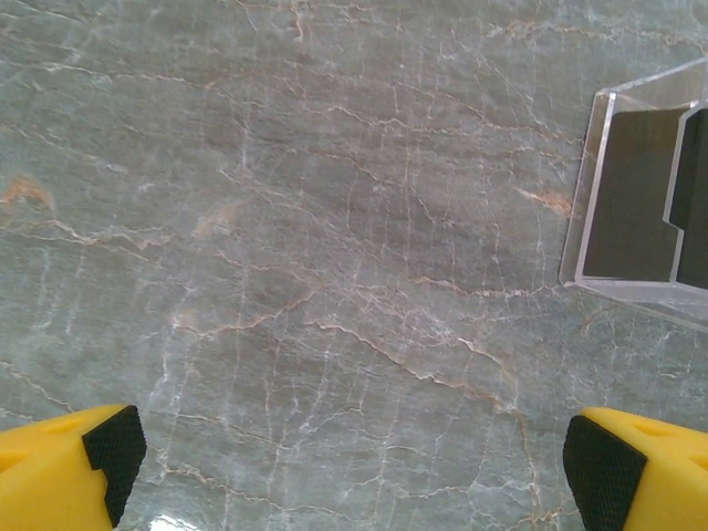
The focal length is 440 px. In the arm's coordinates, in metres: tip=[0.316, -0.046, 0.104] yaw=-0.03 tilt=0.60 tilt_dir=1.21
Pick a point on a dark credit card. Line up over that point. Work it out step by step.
Dark credit card: at (625, 188)
Spot straight below the gripper: (308, 373)
Gap right in the picture ≈ 0.148 m
Gap up in the picture ≈ 0.081 m
Picture right, in the arm's axes = (cos(yaw), sin(yaw)) = (cos(-0.03), sin(-0.03)) = (1.000, -0.030)
Picture up, in the arm's axes = (-sin(yaw), cos(yaw)) = (0.030, 1.000)
Move = gap right · picture right + gap up · picture up = 0.148 · (1.000, -0.030) + 0.081 · (0.030, 1.000) = (0.150, 0.077) m
Target = tip + move = (0.316, -0.046) + (0.150, 0.077) = (0.466, 0.031) m
Length of the move = √(0.150² + 0.077²) = 0.169 m
Lined up already (within 0.02 m)? 0.169 ≥ 0.02, so no
